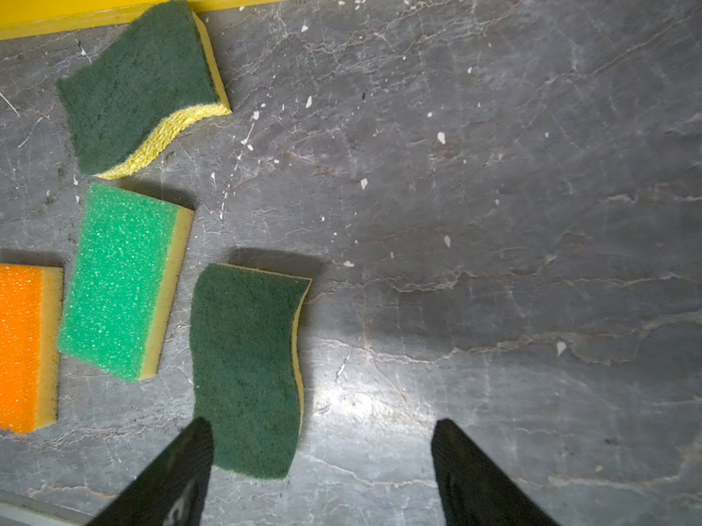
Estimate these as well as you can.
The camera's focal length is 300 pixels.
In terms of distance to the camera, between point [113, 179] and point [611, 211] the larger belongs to point [113, 179].
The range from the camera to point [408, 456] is 18 centimeters.
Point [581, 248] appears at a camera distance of 17 centimeters.
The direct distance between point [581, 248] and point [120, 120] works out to 29 centimeters.
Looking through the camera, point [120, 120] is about 18 centimeters away.
